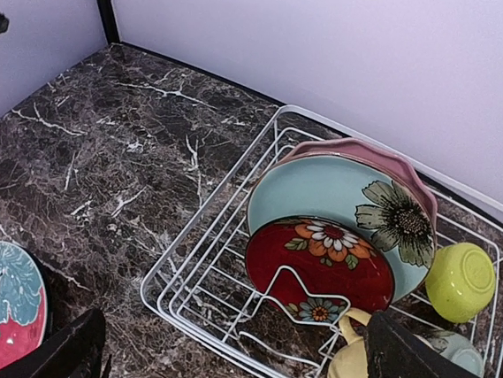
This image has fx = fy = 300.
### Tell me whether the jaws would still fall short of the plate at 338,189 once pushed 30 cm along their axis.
No

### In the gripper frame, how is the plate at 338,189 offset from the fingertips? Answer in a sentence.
The gripper should go 9.0 cm right, 3.2 cm down and 16.7 cm forward.

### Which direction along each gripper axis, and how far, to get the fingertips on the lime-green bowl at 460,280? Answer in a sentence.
It's 27.1 cm right, 14.5 cm down and 14.2 cm forward in the gripper's frame.

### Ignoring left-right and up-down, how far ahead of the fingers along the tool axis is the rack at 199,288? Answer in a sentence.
Measured along the approach axis, the fingertips are short of the rack by 20.2 cm.

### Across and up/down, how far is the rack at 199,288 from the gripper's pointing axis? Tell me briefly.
Go 4.5 cm left and 18.7 cm down.

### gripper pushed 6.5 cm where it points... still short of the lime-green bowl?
Yes

